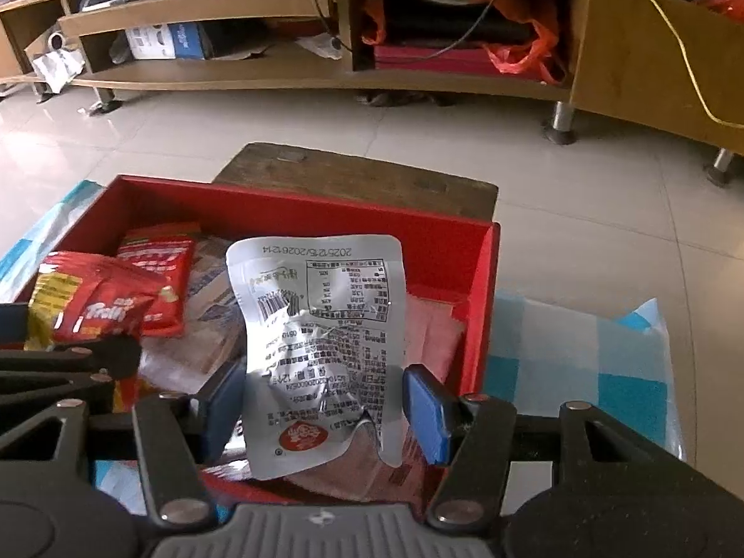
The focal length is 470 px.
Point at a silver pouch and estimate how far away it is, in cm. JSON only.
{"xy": [322, 332], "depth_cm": 14.0}
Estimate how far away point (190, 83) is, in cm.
90.9
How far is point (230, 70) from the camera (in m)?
0.908
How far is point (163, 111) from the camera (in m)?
1.072
